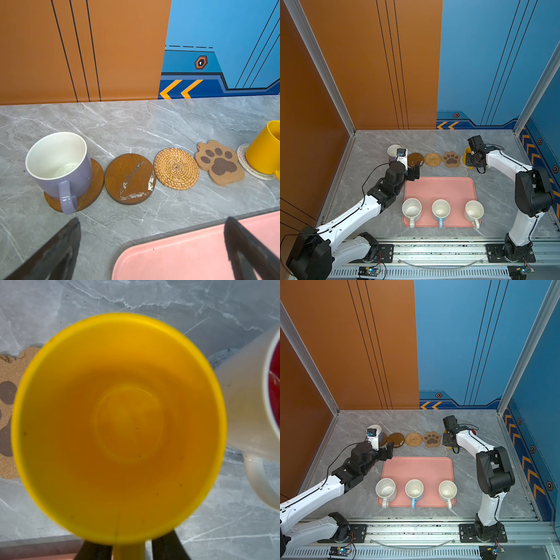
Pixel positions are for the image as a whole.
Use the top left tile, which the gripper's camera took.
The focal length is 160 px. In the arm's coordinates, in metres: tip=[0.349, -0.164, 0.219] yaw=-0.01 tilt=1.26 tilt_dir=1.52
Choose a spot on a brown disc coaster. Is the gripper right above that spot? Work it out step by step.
Brown disc coaster: at (92, 191)
Where the gripper would land: (133, 276)
Error right in the picture ≈ -0.088 m
Error up in the picture ≈ 0.116 m
Picture right, in the arm's axes = (cos(yaw), sin(yaw)) = (cos(-0.01), sin(-0.01)) = (1.000, -0.010)
Picture up, in the arm's axes = (-sin(yaw), cos(yaw)) = (0.010, 1.000)
Move = error right × picture right + error up × picture up = -0.088 × (1.000, -0.010) + 0.116 × (0.010, 1.000) = (-0.087, 0.117) m
Goal = tip + move = (0.349, -0.164) + (-0.087, 0.117) = (0.262, -0.047) m
Length of the move = √((-0.087)² + 0.117²) = 0.146 m
Lined up (within 0.02 m)? 0.146 ≥ 0.02, so no
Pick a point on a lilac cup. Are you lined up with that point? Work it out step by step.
Lilac cup: at (60, 165)
Where the gripper would land: (133, 276)
Error right in the picture ≈ -0.156 m
Error up in the picture ≈ 0.154 m
Picture right, in the arm's axes = (cos(yaw), sin(yaw)) = (cos(-0.01), sin(-0.01)) = (1.000, -0.010)
Picture up, in the arm's axes = (-sin(yaw), cos(yaw)) = (0.010, 1.000)
Move = error right × picture right + error up × picture up = -0.156 × (1.000, -0.010) + 0.154 × (0.010, 1.000) = (-0.154, 0.156) m
Goal = tip + move = (0.349, -0.164) + (-0.154, 0.156) = (0.195, -0.008) m
Length of the move = √((-0.154)² + 0.156²) = 0.219 m
Lined up (within 0.02 m)? 0.219 ≥ 0.02, so no
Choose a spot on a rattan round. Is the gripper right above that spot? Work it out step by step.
Rattan round: at (176, 168)
Where the gripper would land: (133, 276)
Error right in the picture ≈ 0.084 m
Error up in the picture ≈ 0.180 m
Picture right, in the arm's axes = (cos(yaw), sin(yaw)) = (cos(-0.01), sin(-0.01)) = (1.000, -0.010)
Picture up, in the arm's axes = (-sin(yaw), cos(yaw)) = (0.010, 1.000)
Move = error right × picture right + error up × picture up = 0.084 × (1.000, -0.010) + 0.180 × (0.010, 1.000) = (0.086, 0.179) m
Goal = tip + move = (0.349, -0.164) + (0.086, 0.179) = (0.435, 0.015) m
Length of the move = √(0.086² + 0.179²) = 0.199 m
Lined up (within 0.02 m)? 0.199 ≥ 0.02, so no
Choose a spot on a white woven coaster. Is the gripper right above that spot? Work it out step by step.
White woven coaster: at (245, 164)
Where the gripper would land: (133, 276)
Error right in the picture ≈ 0.263 m
Error up in the picture ≈ 0.203 m
Picture right, in the arm's axes = (cos(yaw), sin(yaw)) = (cos(-0.01), sin(-0.01)) = (1.000, -0.010)
Picture up, in the arm's axes = (-sin(yaw), cos(yaw)) = (0.010, 1.000)
Move = error right × picture right + error up × picture up = 0.263 × (1.000, -0.010) + 0.203 × (0.010, 1.000) = (0.265, 0.200) m
Goal = tip + move = (0.349, -0.164) + (0.265, 0.200) = (0.614, 0.036) m
Length of the move = √(0.265² + 0.200²) = 0.332 m
Lined up (within 0.02 m)? 0.332 ≥ 0.02, so no
